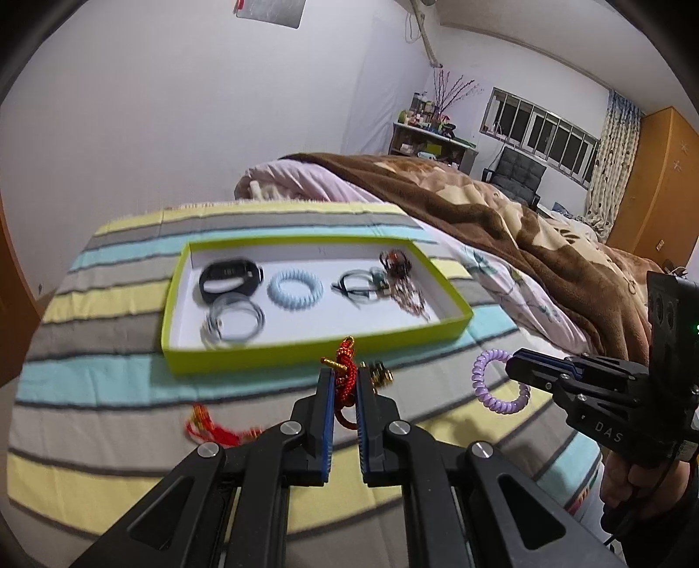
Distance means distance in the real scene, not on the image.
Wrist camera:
The direct distance between the point at (297, 218) and the point at (341, 189) works out to 0.25 m.
The camera sees the point at (339, 142) at a depth of 1.68 m.
The range from the camera to the point at (210, 391) is 0.17 m.
Of the point at (354, 282) and the point at (341, 189), the lower depth value goes to the point at (354, 282).
Along the optical axis, the point at (526, 172) is offset behind the point at (297, 218) by 1.35 m.
From the viewpoint of this photo, the point at (358, 144) is 1.85 m away.
The Euclidean distance from the point at (526, 172) to the point at (210, 391) measures 2.61 m.
The distance of the point at (339, 142) from the point at (354, 282) is about 1.80 m.
